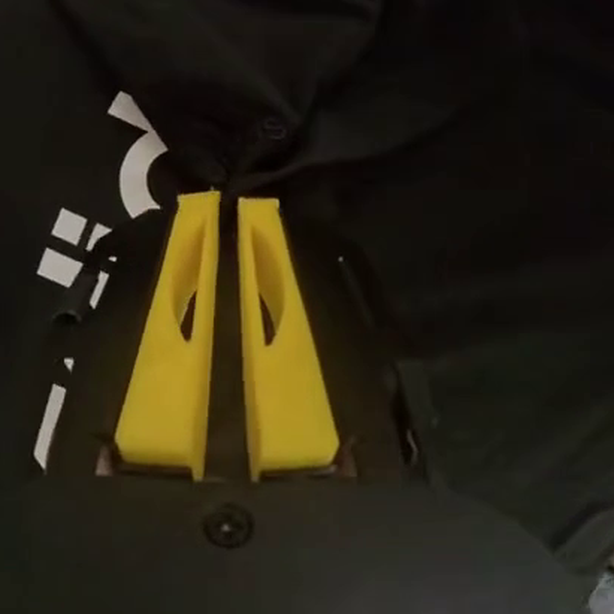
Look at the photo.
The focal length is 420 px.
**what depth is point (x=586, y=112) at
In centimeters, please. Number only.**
20.5

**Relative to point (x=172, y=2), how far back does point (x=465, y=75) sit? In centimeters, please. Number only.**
3.4

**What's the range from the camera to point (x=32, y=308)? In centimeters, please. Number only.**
16.1

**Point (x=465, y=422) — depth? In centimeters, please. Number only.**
21.9

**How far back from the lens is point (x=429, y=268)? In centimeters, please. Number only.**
20.3

